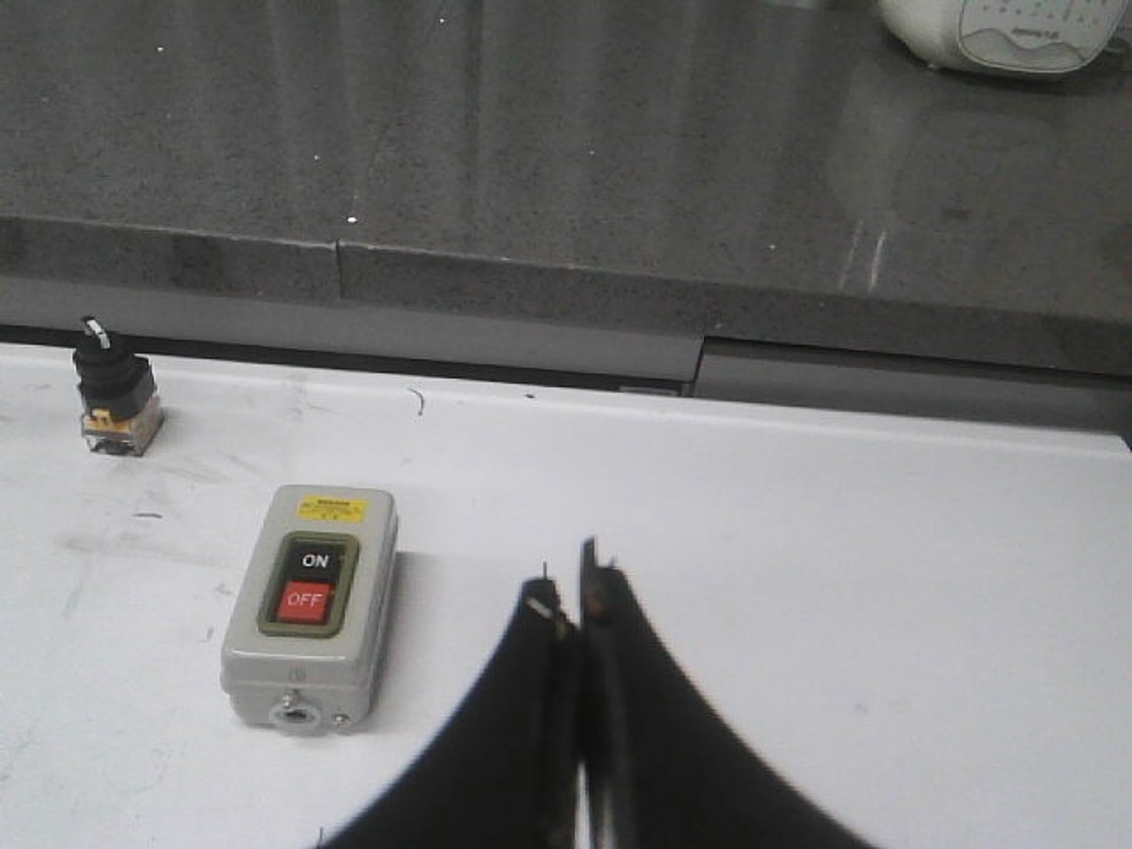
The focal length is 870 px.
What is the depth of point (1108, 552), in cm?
50.2
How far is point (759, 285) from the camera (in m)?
0.51
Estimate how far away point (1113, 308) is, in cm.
52.8
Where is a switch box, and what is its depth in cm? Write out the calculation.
Pixel: (308, 614)
Edge pixels: (289, 731), (324, 486)
Apparent size = √((324 − 289)² + (731 − 486)²) = 247 px
Physical size ≈ 10.6 cm
Depth = focal length × physical size ÷ apparent size = 870 × 10.6 ÷ 247 = 37.3 cm
